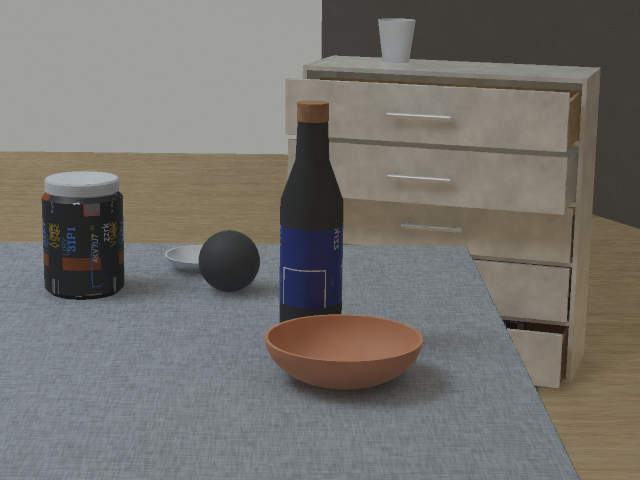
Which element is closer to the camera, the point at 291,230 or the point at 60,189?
the point at 291,230

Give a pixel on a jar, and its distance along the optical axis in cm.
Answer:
(83, 235), 146.7 cm

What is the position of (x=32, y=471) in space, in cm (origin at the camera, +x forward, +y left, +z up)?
(103.6, 21.2, -17.1)

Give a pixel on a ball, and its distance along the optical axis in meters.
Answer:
(229, 261), 1.491 meters

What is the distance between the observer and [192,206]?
4.919m

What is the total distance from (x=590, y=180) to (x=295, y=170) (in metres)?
1.963

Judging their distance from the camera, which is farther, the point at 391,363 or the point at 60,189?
the point at 60,189

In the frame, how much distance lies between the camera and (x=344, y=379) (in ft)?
3.888

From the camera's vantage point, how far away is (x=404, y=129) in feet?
9.661

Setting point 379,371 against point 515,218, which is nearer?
point 379,371

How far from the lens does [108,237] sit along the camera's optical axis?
1481 millimetres

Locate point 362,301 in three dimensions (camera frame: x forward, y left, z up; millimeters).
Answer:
(1497, -45, -66)

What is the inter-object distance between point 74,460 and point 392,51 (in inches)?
89.32

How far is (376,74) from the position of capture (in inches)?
131.62

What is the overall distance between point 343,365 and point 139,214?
144.31 inches

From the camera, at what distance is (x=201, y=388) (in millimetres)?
1220

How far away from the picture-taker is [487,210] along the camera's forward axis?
3080 mm

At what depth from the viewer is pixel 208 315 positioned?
1.438 metres

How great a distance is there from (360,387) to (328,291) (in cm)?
14.6
